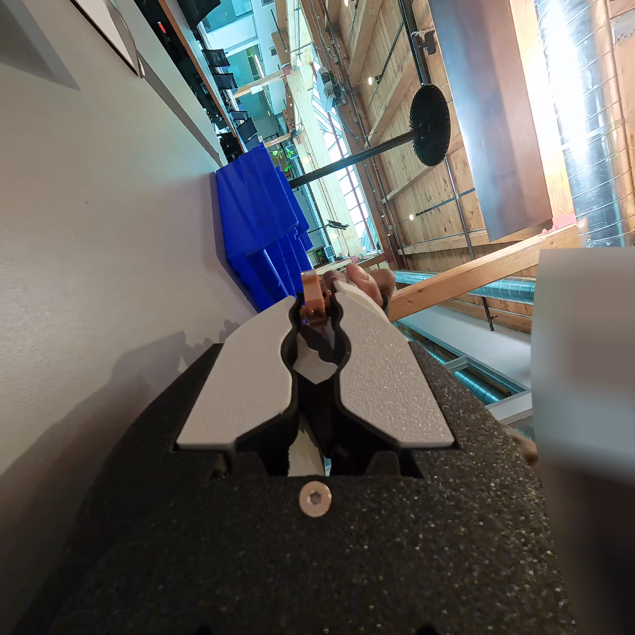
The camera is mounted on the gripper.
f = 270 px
| nearest pick (the white table @ (103, 240), the surface at (182, 5)) | The white table @ (103, 240) |
| the white table @ (103, 240) ↔ the thin brown Lego assembly @ (313, 302) distance | 0.4 feet |
| the surface at (224, 136) or the thin brown Lego assembly @ (313, 302) farther away | The surface at (224, 136) |
| the surface at (246, 560)–the surface at (373, 83) distance | 21.8 feet |
| far object the surface at (246, 560) vs the surface at (373, 83) | The surface at (373, 83) |
| farthest of the surface at (152, 349) and the surface at (503, 289) | The surface at (503, 289) |
| the surface at (531, 109) range from camera | 6.4 feet |
